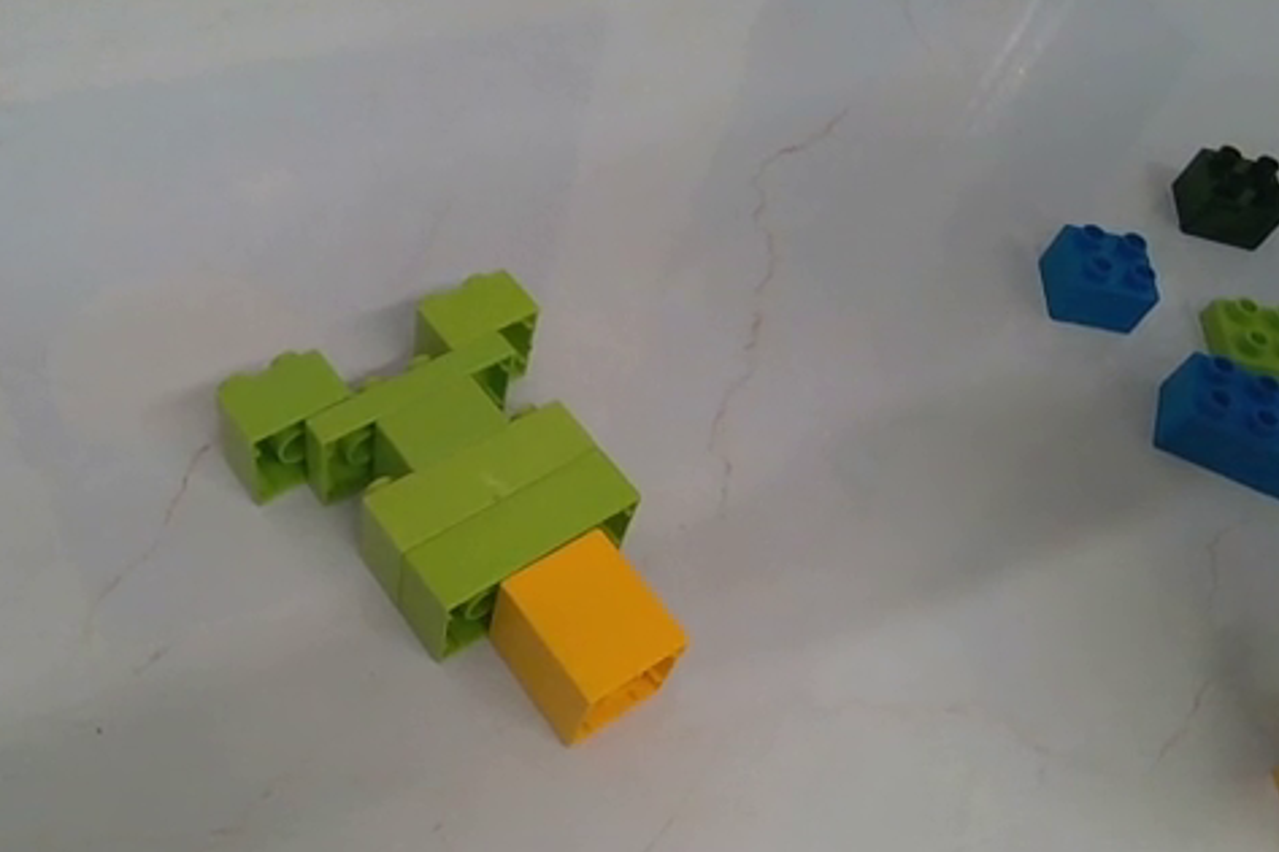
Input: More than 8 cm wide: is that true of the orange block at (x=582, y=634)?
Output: nope
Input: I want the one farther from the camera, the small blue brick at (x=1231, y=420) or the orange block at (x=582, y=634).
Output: the small blue brick
